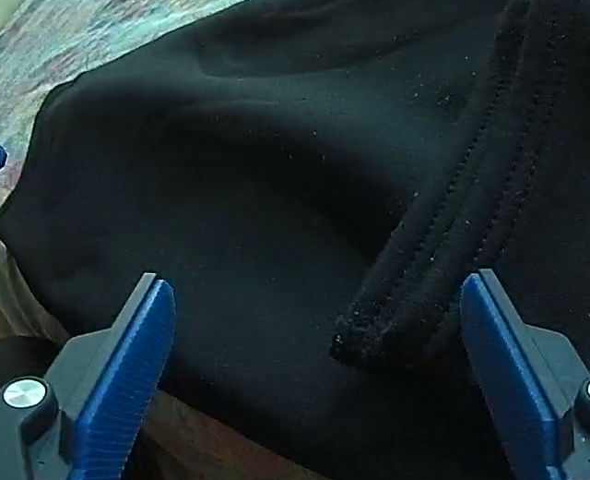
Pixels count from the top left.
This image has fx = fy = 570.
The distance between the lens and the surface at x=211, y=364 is 20 cm.
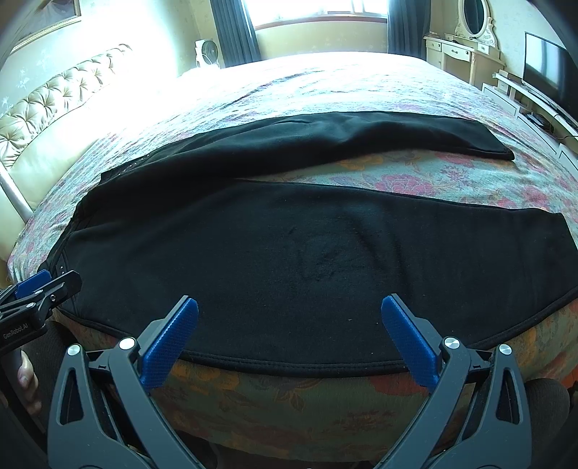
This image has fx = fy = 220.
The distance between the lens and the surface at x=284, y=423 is 10 cm.
